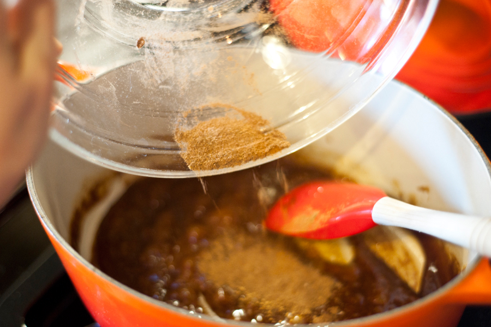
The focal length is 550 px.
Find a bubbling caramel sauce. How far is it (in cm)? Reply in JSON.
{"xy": [243, 252], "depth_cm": 34.1}
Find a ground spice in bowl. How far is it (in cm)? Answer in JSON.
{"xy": [228, 140], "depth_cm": 27.9}
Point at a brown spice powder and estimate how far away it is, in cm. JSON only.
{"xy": [268, 275], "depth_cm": 32.7}
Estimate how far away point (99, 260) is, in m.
0.334
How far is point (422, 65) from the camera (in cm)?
36.3
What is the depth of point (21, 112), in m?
0.191
